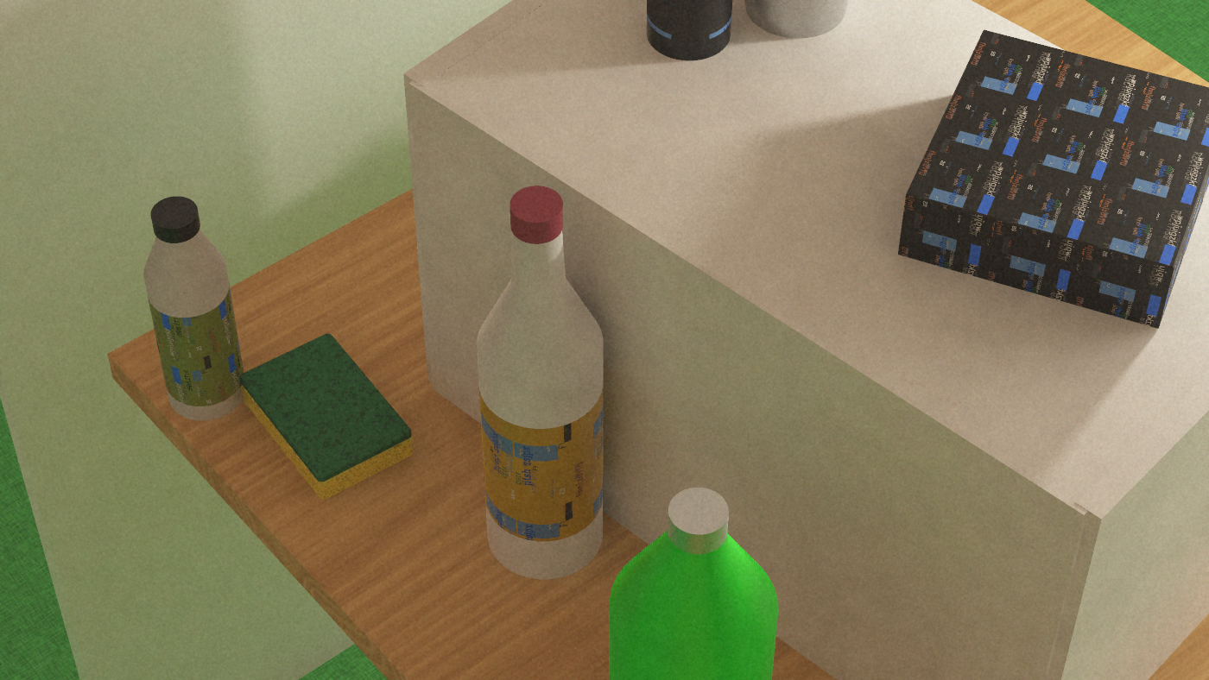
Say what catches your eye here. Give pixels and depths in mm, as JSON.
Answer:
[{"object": "box", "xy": [1063, 178], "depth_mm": 1309}, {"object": "bottle", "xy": [541, 405], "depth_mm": 1404}]

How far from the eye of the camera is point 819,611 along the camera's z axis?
4.742ft

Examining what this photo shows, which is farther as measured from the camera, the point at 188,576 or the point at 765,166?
the point at 188,576

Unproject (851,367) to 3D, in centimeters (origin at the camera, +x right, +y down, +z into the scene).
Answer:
(13.4, 1.5, 127.9)

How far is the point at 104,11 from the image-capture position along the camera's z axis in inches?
68.79

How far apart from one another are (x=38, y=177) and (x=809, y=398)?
74.3 centimetres

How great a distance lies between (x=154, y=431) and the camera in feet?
6.79

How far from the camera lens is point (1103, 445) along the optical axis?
4.072 feet

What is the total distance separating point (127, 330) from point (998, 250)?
0.91 metres

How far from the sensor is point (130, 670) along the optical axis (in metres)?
2.26

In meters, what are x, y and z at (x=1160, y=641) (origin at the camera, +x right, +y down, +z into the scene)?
(0.341, 0.185, 1.449)

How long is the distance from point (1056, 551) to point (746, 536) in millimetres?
261

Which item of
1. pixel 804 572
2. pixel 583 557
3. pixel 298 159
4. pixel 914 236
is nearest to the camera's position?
pixel 914 236

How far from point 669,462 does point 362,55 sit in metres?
0.63

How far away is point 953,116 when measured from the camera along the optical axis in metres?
1.34

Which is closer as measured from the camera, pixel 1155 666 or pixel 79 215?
pixel 1155 666

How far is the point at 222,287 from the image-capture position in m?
1.55

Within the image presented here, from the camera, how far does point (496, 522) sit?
1509mm
